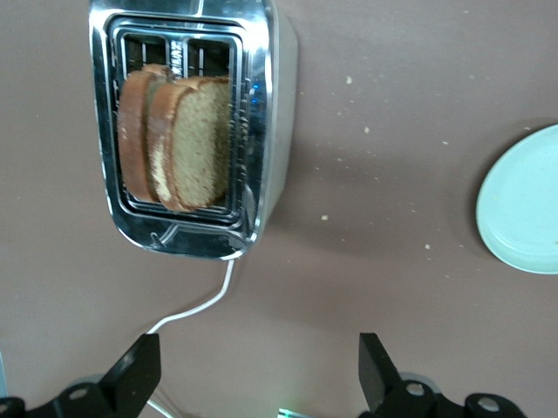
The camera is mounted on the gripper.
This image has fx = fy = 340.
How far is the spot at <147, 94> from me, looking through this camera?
24.2 cm.
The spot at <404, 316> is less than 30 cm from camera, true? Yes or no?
No
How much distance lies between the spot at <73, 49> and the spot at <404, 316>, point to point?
Best guess: 61.1 cm.
